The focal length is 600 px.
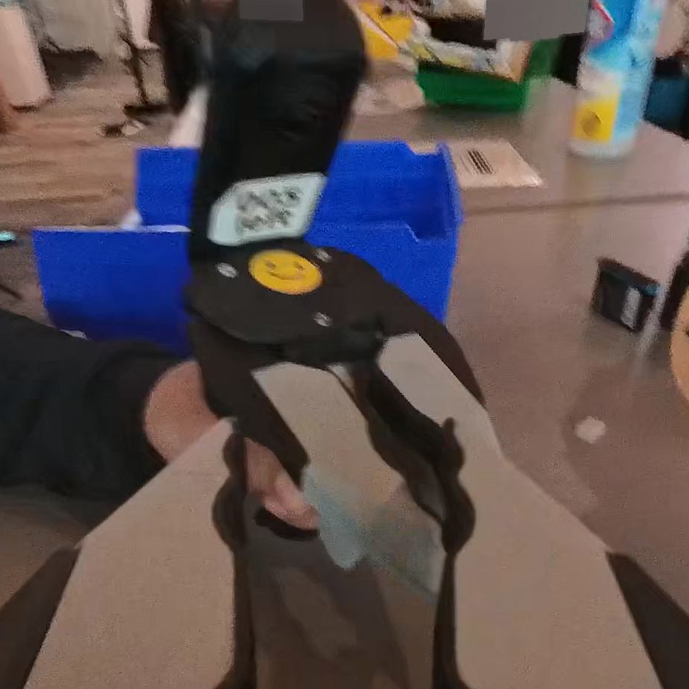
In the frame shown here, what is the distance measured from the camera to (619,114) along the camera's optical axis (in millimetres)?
857

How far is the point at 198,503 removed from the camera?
0.099 m

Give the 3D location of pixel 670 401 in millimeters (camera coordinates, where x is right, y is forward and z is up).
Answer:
(216, 399, -43)

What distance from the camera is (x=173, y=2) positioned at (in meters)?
3.600

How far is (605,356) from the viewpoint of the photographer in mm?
451

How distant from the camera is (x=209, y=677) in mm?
65

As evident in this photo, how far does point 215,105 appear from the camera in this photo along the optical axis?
200 millimetres

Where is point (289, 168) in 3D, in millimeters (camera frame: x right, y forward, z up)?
(-18, 223, 54)

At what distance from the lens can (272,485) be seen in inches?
9.26

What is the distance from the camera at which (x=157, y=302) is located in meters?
0.437

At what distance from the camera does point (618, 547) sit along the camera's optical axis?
0.290 m
